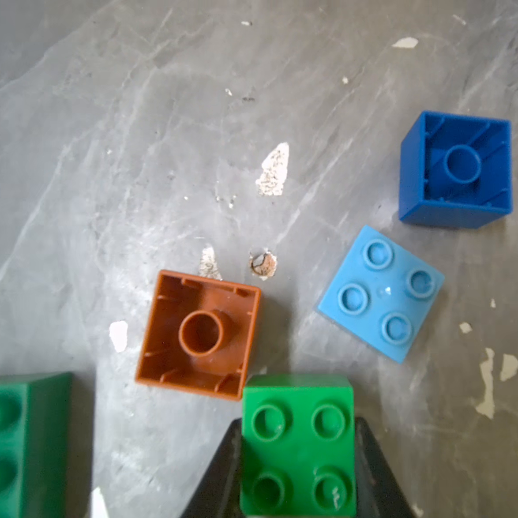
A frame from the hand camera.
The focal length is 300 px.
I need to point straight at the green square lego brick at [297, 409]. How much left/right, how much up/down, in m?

Right by 0.001 m; up by 0.017 m.

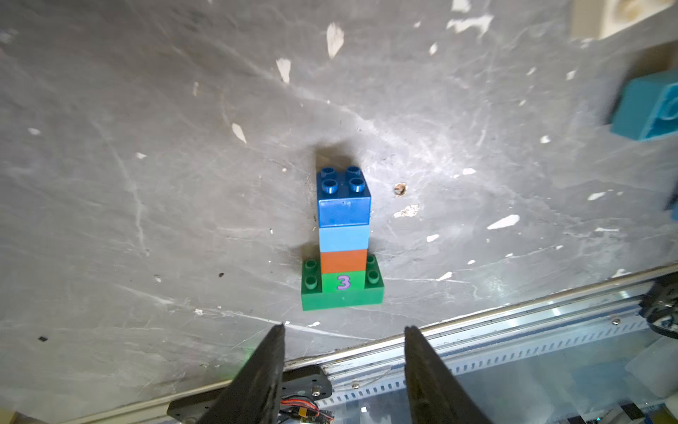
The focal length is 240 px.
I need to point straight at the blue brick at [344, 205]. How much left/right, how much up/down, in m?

Right by 0.002 m; up by 0.026 m.

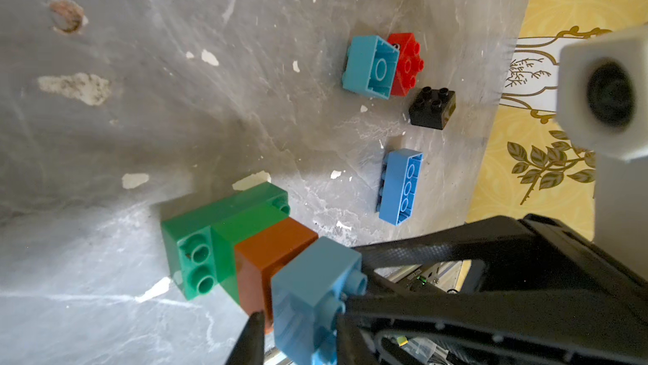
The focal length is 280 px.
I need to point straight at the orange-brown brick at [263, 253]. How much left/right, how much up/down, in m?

Left by 0.012 m; up by 0.010 m.

